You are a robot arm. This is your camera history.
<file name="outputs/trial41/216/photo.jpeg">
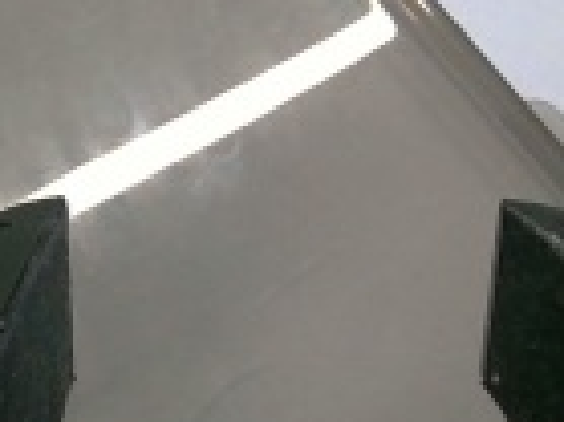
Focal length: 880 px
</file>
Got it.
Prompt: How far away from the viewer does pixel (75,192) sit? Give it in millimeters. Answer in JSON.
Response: {"value_mm": 154}

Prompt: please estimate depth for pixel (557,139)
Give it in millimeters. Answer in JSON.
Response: {"value_mm": 190}

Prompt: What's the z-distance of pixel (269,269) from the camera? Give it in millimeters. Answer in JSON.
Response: {"value_mm": 159}

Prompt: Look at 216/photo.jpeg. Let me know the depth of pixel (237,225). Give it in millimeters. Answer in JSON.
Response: {"value_mm": 161}

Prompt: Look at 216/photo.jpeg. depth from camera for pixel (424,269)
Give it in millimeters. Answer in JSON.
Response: {"value_mm": 169}

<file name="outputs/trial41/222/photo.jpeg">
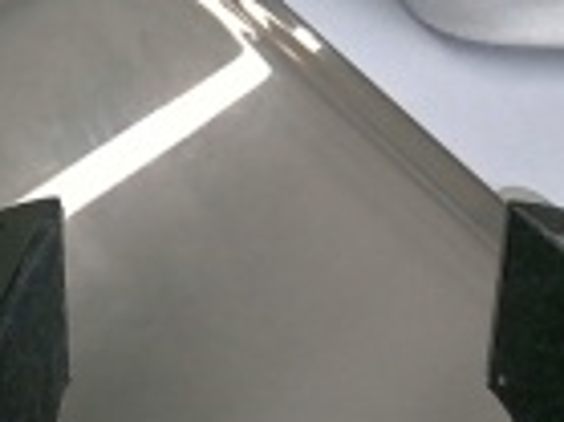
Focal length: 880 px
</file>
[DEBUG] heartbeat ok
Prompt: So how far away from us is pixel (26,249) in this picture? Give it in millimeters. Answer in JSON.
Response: {"value_mm": 87}

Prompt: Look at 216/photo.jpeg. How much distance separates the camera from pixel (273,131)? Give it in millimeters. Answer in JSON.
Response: {"value_mm": 171}

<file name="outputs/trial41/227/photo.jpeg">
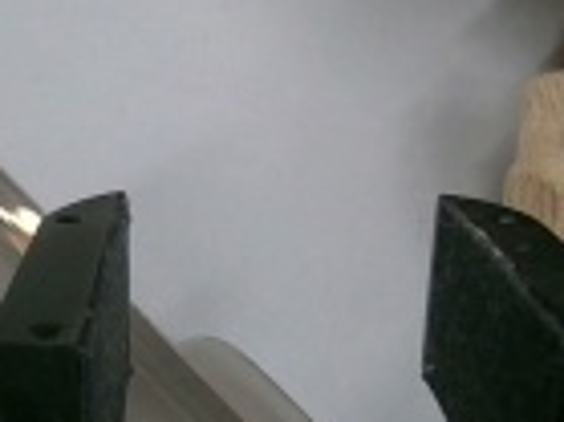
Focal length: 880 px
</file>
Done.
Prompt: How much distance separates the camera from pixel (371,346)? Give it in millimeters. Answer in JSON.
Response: {"value_mm": 154}

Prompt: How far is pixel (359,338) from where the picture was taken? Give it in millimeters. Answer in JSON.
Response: {"value_mm": 154}

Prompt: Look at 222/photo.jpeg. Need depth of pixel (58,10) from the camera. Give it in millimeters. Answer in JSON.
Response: {"value_mm": 152}

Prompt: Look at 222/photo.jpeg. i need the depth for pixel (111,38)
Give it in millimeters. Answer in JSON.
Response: {"value_mm": 152}

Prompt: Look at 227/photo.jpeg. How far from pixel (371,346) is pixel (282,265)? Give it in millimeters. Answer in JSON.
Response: {"value_mm": 21}

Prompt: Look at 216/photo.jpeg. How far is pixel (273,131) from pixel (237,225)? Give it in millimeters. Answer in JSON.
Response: {"value_mm": 21}

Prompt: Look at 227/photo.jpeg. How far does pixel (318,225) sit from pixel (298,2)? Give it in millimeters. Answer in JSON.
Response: {"value_mm": 50}

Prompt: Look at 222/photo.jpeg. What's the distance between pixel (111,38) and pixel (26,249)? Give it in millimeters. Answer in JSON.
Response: {"value_mm": 73}

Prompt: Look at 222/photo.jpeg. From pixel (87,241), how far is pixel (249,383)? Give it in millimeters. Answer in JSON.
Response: {"value_mm": 33}

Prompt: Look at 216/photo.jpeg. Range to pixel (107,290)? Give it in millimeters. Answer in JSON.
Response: {"value_mm": 149}

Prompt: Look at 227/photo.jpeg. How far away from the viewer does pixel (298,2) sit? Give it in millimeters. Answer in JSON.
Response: {"value_mm": 183}

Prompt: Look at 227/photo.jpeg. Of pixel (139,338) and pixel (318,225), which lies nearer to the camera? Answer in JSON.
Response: {"value": "pixel (139,338)"}

